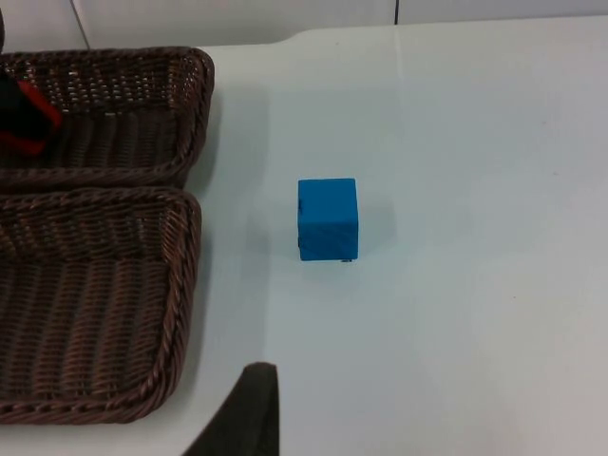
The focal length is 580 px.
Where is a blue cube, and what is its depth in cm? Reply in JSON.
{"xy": [328, 218], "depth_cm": 45.2}
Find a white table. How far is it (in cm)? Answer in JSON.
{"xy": [475, 142], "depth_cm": 56.9}
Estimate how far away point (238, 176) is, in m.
0.561
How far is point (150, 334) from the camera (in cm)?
43.6
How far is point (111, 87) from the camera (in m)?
0.604
